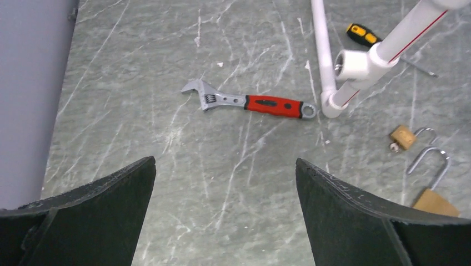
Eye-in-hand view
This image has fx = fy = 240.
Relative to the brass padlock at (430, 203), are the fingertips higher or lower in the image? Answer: higher
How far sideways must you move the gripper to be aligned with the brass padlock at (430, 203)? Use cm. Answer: 32.4 cm right
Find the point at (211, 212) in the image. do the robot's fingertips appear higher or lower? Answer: higher
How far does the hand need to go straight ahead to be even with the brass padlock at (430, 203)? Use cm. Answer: about 7.9 cm
